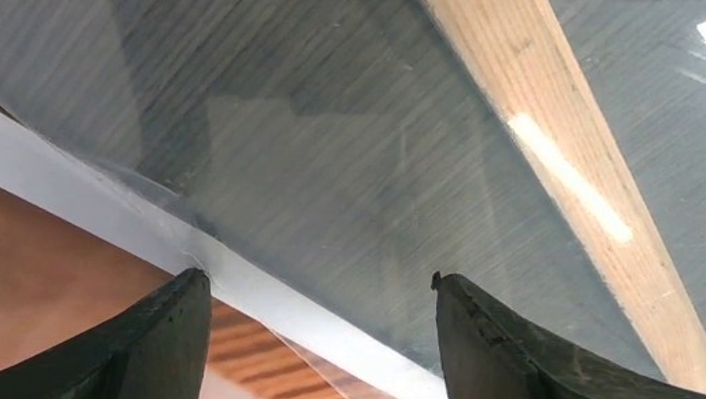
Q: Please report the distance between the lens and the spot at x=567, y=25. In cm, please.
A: 12.6
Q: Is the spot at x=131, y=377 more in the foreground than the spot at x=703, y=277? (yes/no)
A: Yes
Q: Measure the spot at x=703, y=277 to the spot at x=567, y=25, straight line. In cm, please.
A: 11.8
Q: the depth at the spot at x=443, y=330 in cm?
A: 13.8
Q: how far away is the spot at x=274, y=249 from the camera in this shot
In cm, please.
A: 15.0
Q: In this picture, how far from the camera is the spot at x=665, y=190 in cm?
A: 16.6
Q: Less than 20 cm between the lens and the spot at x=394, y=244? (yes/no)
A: Yes
